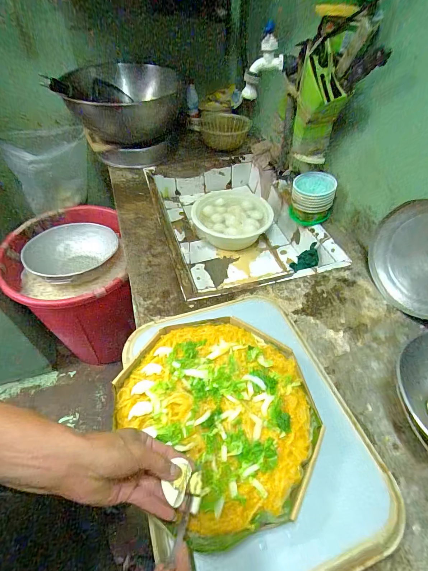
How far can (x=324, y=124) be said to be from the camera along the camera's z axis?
0.670 metres

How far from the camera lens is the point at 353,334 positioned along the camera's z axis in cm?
59.8

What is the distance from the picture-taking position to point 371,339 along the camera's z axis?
59.0 cm

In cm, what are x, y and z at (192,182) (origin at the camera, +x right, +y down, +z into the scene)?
(-8.3, -39.3, 109.1)

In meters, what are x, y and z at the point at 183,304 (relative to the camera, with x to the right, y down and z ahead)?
(-0.069, 0.043, 0.643)

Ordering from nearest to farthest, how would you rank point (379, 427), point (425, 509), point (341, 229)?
point (425, 509) < point (379, 427) < point (341, 229)

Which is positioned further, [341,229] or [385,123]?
[341,229]

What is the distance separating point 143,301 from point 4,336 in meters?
0.740

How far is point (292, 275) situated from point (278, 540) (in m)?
0.494

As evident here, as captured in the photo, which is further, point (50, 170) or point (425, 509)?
point (50, 170)

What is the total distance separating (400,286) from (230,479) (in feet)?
1.743

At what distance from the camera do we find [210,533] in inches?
13.76

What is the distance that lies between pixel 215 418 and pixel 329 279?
437 millimetres

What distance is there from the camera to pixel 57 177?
1182 mm

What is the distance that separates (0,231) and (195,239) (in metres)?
0.760

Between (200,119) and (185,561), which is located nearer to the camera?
(185,561)

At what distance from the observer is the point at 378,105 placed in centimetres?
60.7

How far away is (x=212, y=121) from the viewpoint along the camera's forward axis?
3.769 ft

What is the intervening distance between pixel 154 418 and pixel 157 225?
53.9cm

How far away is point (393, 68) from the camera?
537mm

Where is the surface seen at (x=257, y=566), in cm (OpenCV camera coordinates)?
(5.4, 34.9, 35.4)

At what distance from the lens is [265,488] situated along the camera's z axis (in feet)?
1.231

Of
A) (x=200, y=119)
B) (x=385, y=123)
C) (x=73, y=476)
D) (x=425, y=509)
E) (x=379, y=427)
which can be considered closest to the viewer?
(x=73, y=476)
